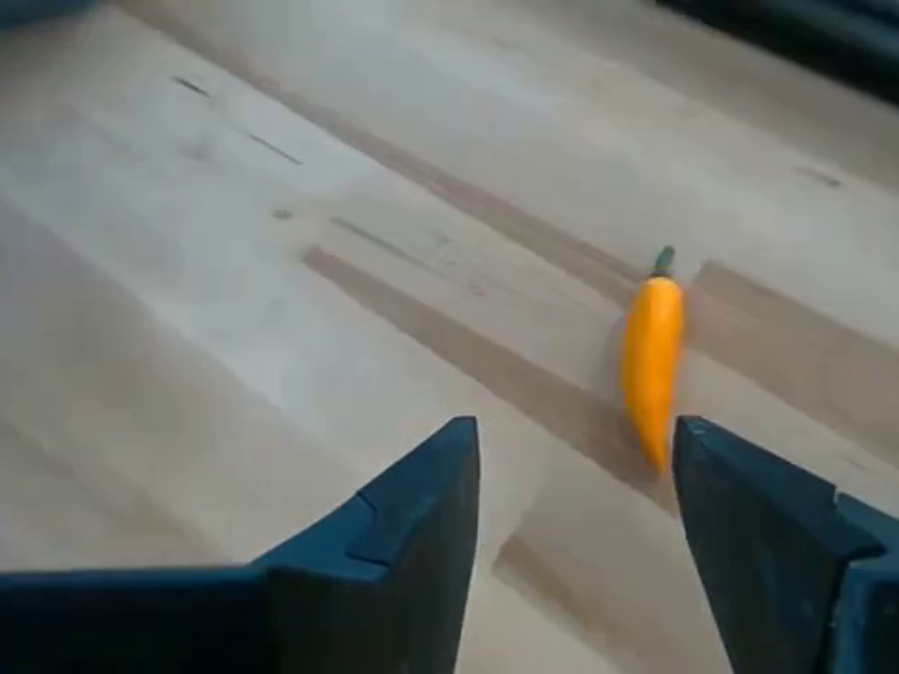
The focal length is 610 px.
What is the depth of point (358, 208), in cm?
20.8
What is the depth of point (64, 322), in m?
0.22
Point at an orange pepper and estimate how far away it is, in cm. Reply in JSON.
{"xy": [650, 356], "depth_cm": 16.9}
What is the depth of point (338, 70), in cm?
22.3
